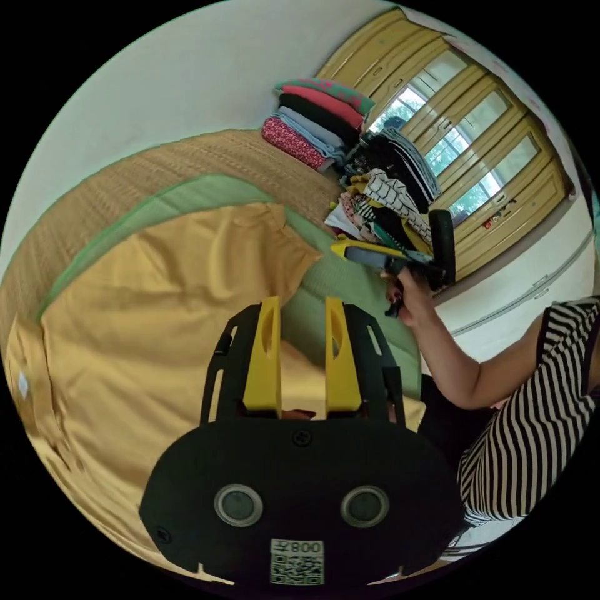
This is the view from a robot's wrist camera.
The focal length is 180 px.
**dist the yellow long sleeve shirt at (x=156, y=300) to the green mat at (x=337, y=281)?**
Roughly 29.1 centimeters.

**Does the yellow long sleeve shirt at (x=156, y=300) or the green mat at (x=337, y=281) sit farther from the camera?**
The green mat.

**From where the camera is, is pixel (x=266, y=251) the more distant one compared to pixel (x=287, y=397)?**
Yes.

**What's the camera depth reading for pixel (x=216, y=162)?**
Roughly 32.2 centimeters.

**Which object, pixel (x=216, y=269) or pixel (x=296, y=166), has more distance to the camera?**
Pixel (x=296, y=166).

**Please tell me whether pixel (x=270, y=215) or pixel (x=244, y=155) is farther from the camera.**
Pixel (x=244, y=155).

